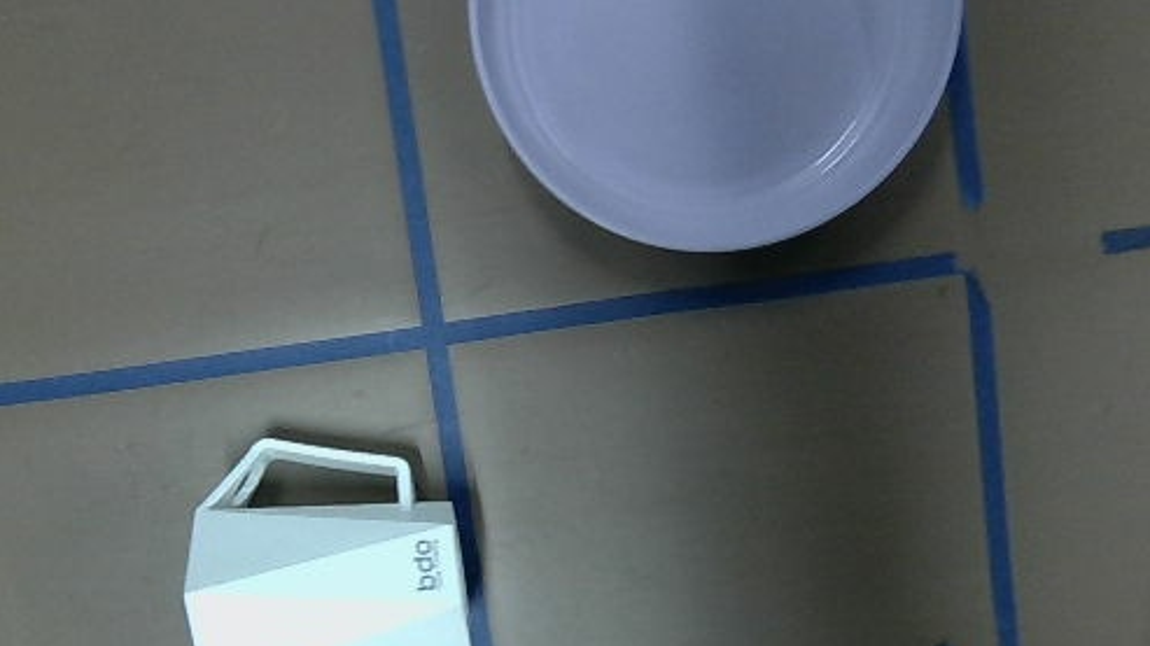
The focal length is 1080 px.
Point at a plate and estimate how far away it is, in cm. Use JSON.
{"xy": [714, 33], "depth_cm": 45.7}
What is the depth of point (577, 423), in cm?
48.3
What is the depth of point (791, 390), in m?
0.480
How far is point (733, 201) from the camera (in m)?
0.462
